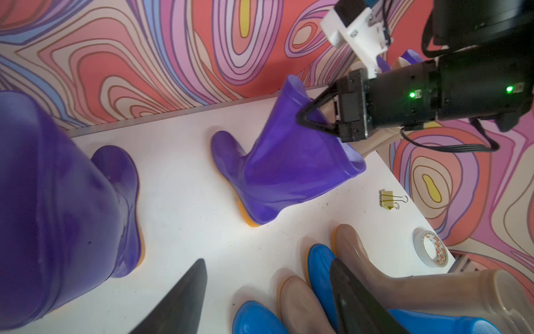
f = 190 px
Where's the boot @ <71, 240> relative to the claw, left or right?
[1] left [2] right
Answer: 1
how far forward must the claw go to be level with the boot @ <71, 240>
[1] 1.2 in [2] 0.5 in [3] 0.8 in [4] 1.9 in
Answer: 4
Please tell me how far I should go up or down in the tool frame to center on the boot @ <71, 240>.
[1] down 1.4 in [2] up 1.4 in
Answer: 1
